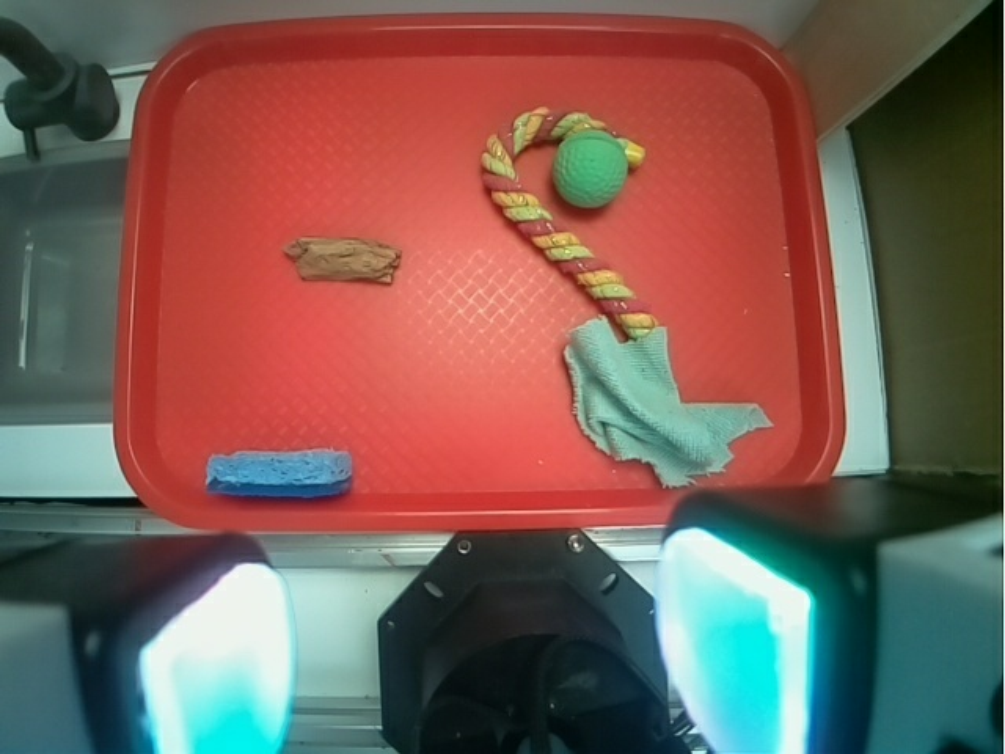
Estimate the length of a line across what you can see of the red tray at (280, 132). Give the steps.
Actual size ≈ 40.5 cm
Opposite edges: (122, 278), (830, 266)
Size in pixels = √((830 − 122)² + (278 − 266)²) = 708 px
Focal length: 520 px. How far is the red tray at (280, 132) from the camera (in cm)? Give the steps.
Distance from the camera = focal length × actual size ÷ size in pixels = 520 × 40.5 ÷ 708 = 29.7 cm
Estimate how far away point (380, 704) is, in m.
0.262
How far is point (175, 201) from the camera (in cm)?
29.8
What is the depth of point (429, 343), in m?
0.294
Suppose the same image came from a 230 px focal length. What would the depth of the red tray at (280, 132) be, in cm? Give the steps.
Distance from the camera = focal length × actual size ÷ size in pixels = 230 × 40.5 ÷ 708 = 13.2 cm
